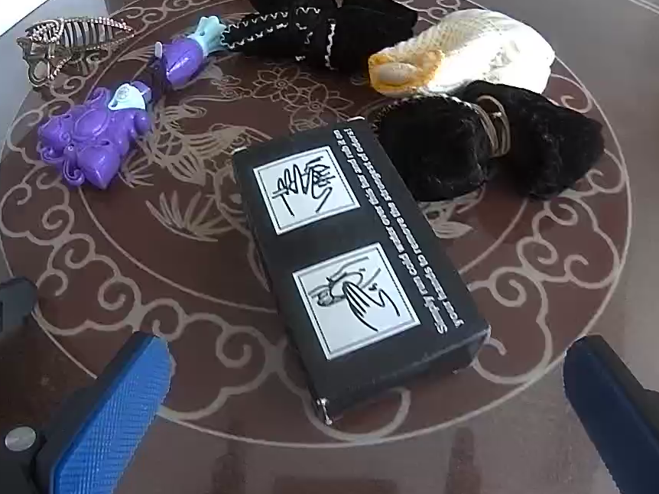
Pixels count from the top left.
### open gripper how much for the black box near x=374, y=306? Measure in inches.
about 2.3 in

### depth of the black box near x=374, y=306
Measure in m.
about 0.143 m

